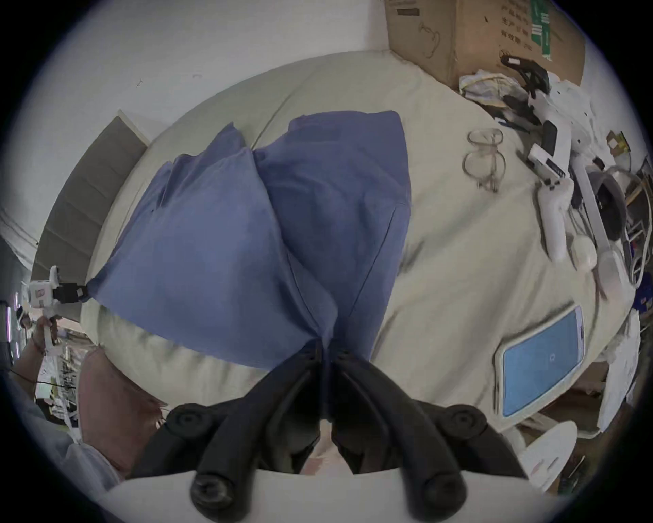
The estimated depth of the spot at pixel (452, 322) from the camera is 13.3 centimeters.
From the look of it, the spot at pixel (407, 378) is 12.6 centimeters from the camera.
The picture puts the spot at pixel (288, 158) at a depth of 20.0 centimeters.
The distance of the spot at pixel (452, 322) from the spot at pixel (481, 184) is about 17.2 centimeters.
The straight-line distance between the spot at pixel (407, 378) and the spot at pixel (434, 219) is 14.7 centimeters.
